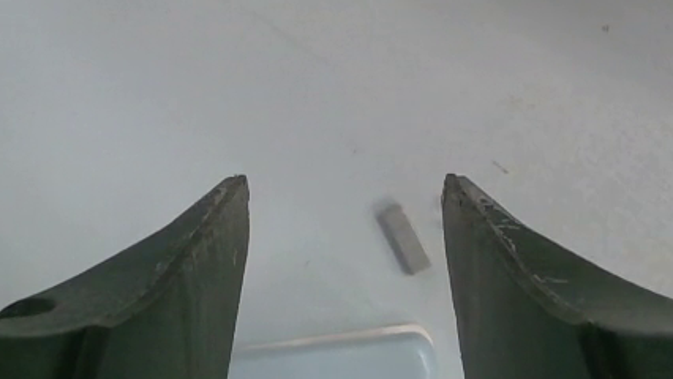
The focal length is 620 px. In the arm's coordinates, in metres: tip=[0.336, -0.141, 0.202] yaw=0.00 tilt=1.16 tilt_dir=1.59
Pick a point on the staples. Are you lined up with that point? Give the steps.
Staples: at (402, 237)
Where the gripper would land if lowered straight down: (361, 246)
Error right in the image ≈ 0.022 m
Error up in the image ≈ 0.004 m
Image right, in the arm's axes = (cos(yaw), sin(yaw)) = (cos(0.00), sin(0.00)) = (1.000, 0.000)
Image up, in the arm's axes = (-sin(yaw), cos(yaw)) = (0.000, 1.000)
Move = error right × image right + error up × image up = 0.022 × (1.000, 0.000) + 0.004 × (0.000, 1.000) = (0.022, 0.004) m
Target = tip + move = (0.336, -0.141) + (0.022, 0.004) = (0.358, -0.137) m
Distance to move = √(0.022² + 0.004²) = 0.022 m
Lined up (within 0.02 m)? 0.022 ≥ 0.02, so no
